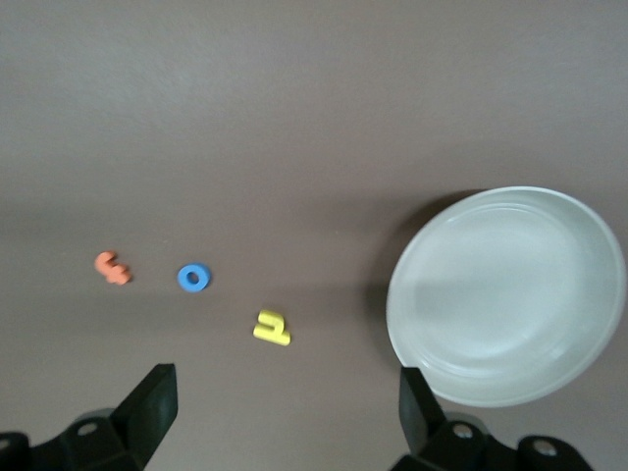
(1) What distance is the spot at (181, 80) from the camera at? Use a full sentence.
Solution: Looking through the camera, the spot at (181, 80) is about 292 millimetres away.
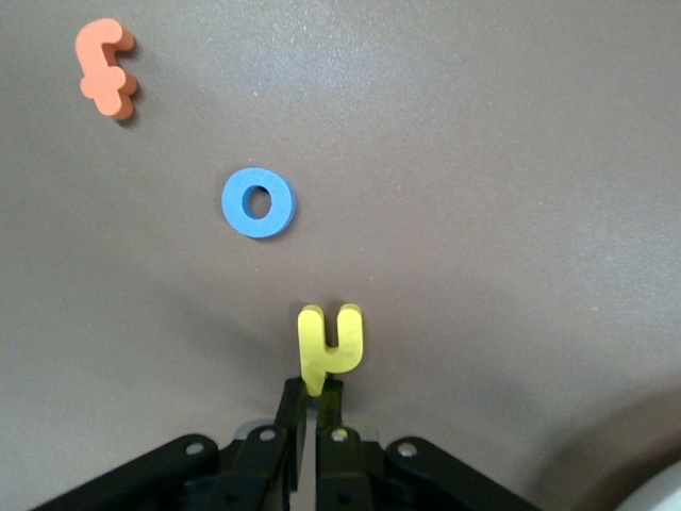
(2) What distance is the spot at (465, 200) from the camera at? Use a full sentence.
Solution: Looking through the camera, the spot at (465, 200) is about 148 millimetres away.
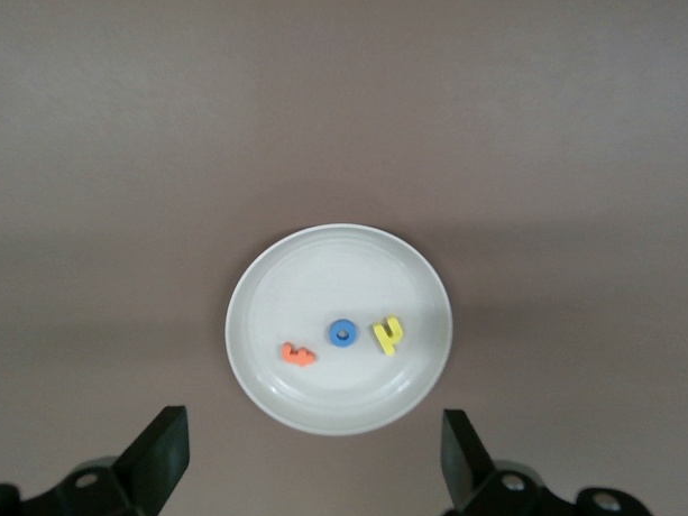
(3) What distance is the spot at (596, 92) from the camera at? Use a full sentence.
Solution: Looking through the camera, the spot at (596, 92) is about 367 millimetres away.
